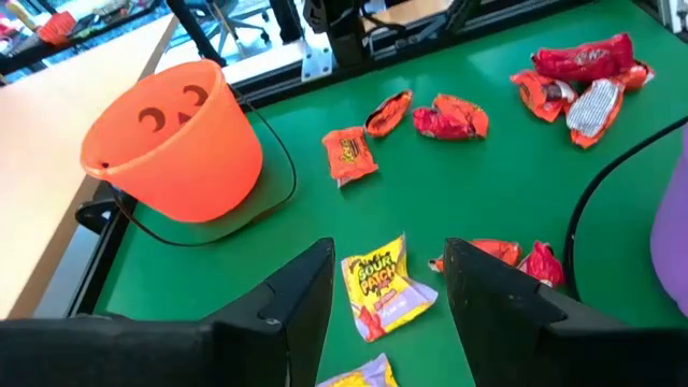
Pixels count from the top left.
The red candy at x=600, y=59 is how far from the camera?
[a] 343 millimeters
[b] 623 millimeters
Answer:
a
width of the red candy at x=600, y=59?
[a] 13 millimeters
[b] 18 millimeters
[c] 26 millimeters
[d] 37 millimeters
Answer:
d
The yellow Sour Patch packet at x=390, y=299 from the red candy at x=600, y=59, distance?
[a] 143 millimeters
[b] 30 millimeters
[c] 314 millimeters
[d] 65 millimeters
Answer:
c
